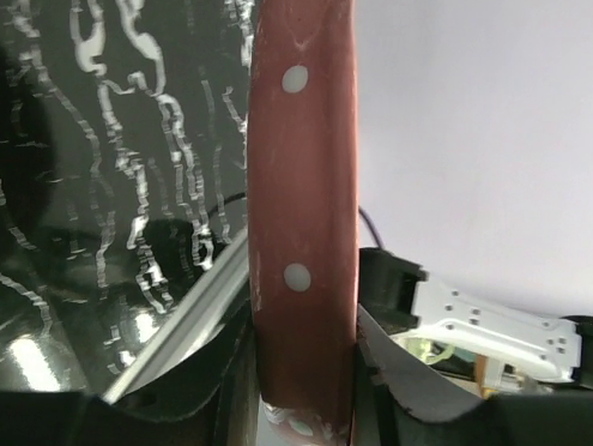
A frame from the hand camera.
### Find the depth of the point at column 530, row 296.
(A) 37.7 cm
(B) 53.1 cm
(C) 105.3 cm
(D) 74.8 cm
D

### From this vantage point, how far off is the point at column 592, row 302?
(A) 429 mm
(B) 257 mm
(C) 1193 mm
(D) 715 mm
D

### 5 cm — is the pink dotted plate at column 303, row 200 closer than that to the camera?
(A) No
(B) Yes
A

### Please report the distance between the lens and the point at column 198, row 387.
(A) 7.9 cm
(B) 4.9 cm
A

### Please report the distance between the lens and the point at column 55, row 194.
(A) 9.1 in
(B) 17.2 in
A

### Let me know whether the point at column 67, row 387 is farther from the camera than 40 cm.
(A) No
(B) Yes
A

